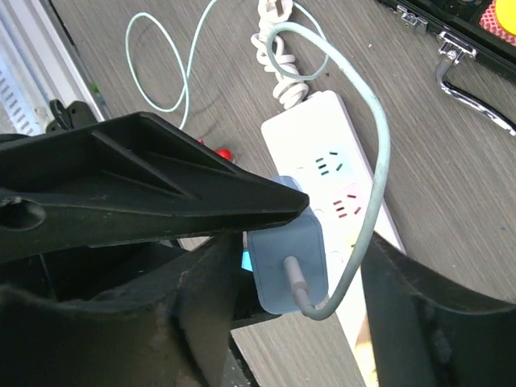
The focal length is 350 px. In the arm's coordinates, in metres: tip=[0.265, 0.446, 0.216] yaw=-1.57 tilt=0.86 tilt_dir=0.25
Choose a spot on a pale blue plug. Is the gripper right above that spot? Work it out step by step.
Pale blue plug: pixel (283, 254)
Going straight down, the gripper lands at: (300, 233)
Offset right in the picture: about 0.003 m
Offset up in the picture: about -0.002 m
Picture right, in the arm's axes = (cos(yaw), sin(yaw)) = (cos(-1.57), sin(-1.57)) = (0.001, -1.000)
Picture up, in the arm's axes = (-sin(yaw), cos(yaw)) = (1.000, 0.001)
Move = offset right * picture right + offset up * picture up = 0.003 * (0.001, -1.000) + (-0.002) * (1.000, 0.001) = (-0.002, -0.003) m
Target = tip + move = (0.265, 0.446) + (-0.002, -0.003) = (0.263, 0.443) m
Distance to move = sqrt((-0.002)^2 + (-0.003)^2) = 0.004 m
Lined up (within 0.02 m)? 0.004 < 0.02, so yes
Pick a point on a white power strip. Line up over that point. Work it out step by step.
White power strip: pixel (326, 153)
Going straight down, the gripper lands at: (300, 233)
Offset right in the picture: about -0.026 m (measured parallel to the ground, though from here the point appears right of the landing spot)
Offset up in the picture: about 0.045 m
Picture right, in the arm's axes = (cos(yaw), sin(yaw)) = (cos(-1.57), sin(-1.57)) = (0.001, -1.000)
Picture up, in the arm's axes = (-sin(yaw), cos(yaw)) = (1.000, 0.001)
Move = offset right * picture right + offset up * picture up = -0.026 * (0.001, -1.000) + 0.045 * (1.000, 0.001) = (0.045, 0.026) m
Target = tip + move = (0.265, 0.446) + (0.045, 0.026) = (0.310, 0.472) m
Distance to move = sqrt(0.045^2 + 0.026^2) = 0.052 m
Lined up to begin with (within 0.02 m)? 0.052 >= 0.02, so no
